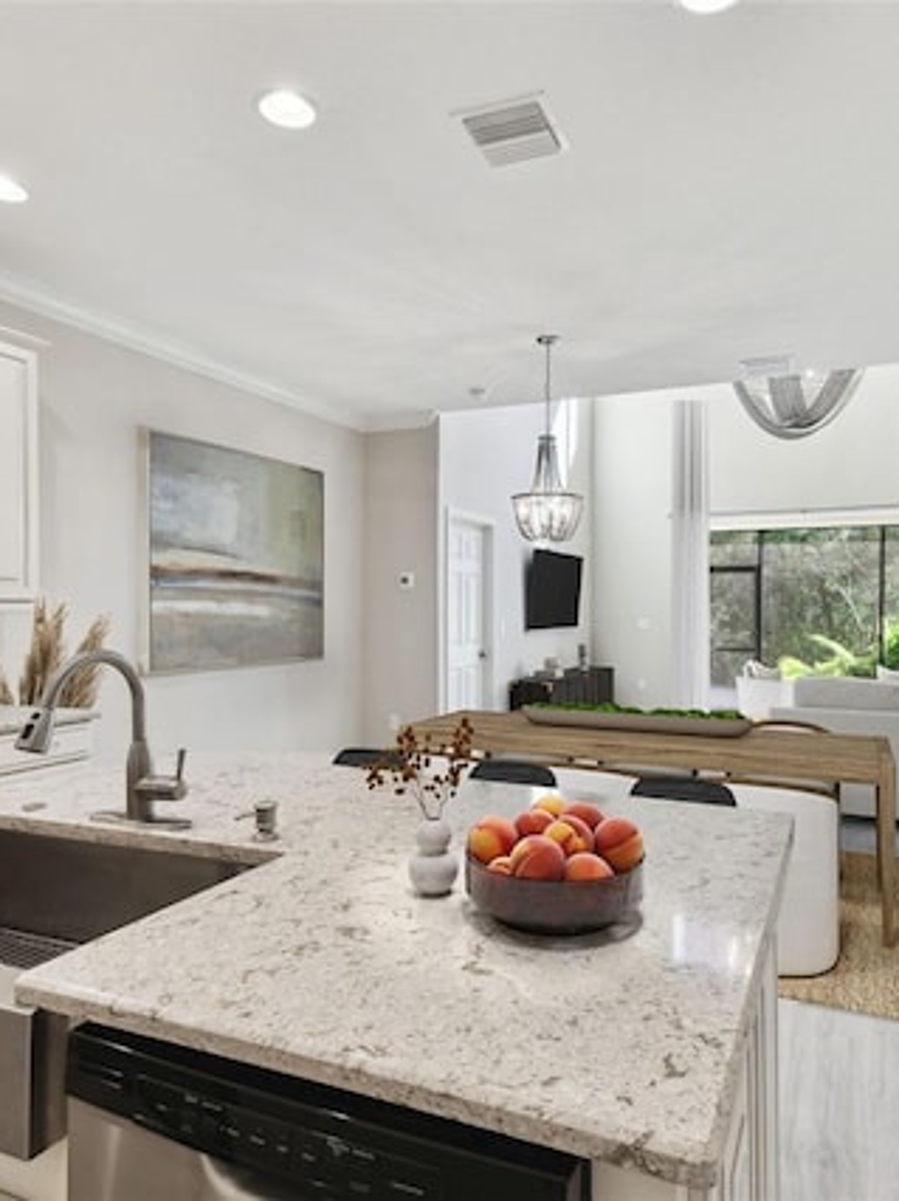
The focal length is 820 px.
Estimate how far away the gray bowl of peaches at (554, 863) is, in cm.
103.1
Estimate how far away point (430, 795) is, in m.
1.187
